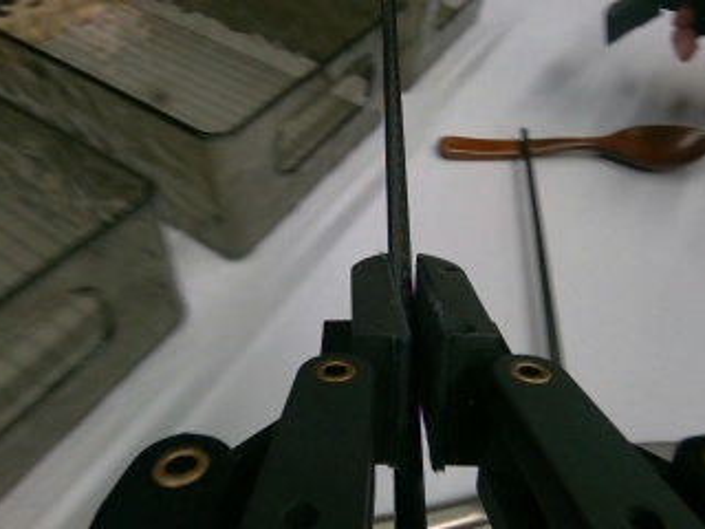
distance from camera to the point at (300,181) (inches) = 9.8
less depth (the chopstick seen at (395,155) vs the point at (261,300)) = chopstick seen at (395,155)
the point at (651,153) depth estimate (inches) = 11.8
